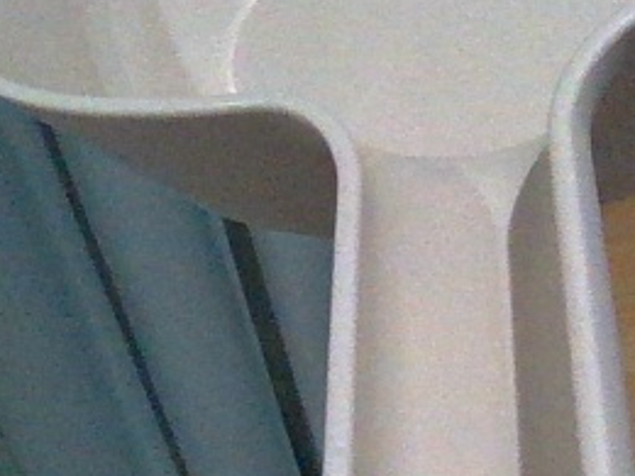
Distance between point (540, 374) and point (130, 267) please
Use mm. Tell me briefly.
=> The segment joining point (540, 374) and point (130, 267) has a length of 771 mm.
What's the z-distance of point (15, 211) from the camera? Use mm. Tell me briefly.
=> From where the picture was taken, point (15, 211) is about 857 mm away.
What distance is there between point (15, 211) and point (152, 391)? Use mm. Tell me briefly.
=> Point (15, 211) and point (152, 391) sit about 218 mm from each other.
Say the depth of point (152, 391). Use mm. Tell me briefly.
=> The camera sees point (152, 391) at a depth of 949 mm.
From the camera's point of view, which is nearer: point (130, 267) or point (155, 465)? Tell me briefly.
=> Of point (130, 267) and point (155, 465), the shallower in depth is point (130, 267).
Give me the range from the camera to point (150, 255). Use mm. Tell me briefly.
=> The estimated depth of point (150, 255) from the camera is 837 mm.
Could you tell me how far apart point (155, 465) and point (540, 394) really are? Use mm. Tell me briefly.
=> The actual distance between point (155, 465) and point (540, 394) is close to 956 mm.
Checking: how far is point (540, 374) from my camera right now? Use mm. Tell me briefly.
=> The distance from the camera to point (540, 374) is 97 mm.
